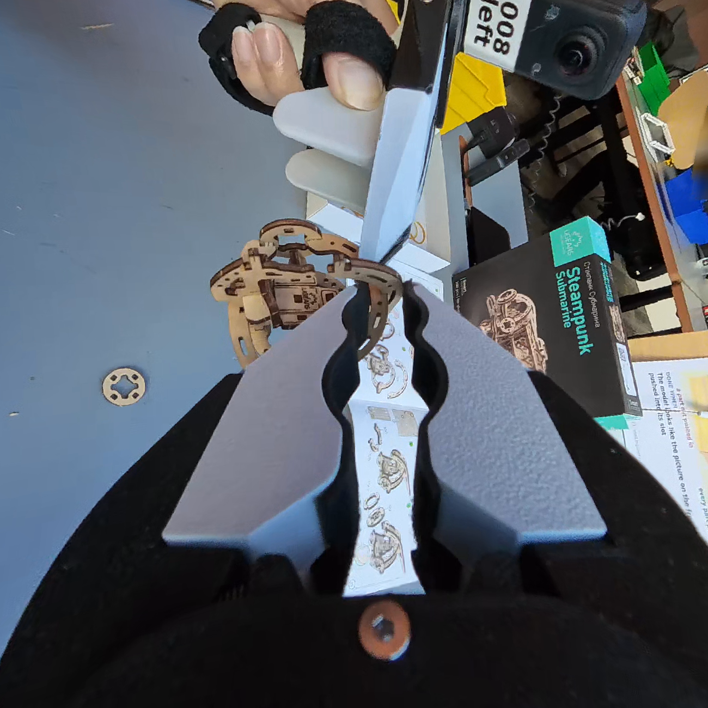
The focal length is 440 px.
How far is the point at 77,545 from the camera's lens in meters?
0.069

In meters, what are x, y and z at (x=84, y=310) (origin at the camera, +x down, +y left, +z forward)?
(-0.027, 0.155, 0.270)

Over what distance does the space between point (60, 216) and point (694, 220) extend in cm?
215.4

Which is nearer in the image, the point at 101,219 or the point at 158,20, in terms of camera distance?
the point at 101,219

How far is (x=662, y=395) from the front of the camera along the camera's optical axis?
0.389 m

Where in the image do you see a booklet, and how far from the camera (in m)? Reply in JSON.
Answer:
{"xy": [387, 481], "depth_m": 0.376}

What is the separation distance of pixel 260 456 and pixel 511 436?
1.76 inches

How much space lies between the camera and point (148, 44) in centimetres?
32.9

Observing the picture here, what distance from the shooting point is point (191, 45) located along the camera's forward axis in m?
0.353

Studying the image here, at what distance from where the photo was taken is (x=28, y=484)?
0.789 feet

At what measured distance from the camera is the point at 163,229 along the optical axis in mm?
309

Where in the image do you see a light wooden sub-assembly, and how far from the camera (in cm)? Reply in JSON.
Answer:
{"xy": [276, 294], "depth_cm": 14.0}

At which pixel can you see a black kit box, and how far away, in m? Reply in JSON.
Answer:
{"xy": [548, 323], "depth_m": 0.409}

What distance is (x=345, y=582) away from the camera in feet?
1.096

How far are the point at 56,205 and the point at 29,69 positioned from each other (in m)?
0.088

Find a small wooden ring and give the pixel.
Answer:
(124,385)

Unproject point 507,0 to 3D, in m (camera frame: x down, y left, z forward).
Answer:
(-0.167, -0.073, 0.189)

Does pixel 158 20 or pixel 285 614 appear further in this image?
pixel 158 20

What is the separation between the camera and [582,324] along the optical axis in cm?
38.2

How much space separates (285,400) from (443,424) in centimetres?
3.2

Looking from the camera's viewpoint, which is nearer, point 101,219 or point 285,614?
point 285,614
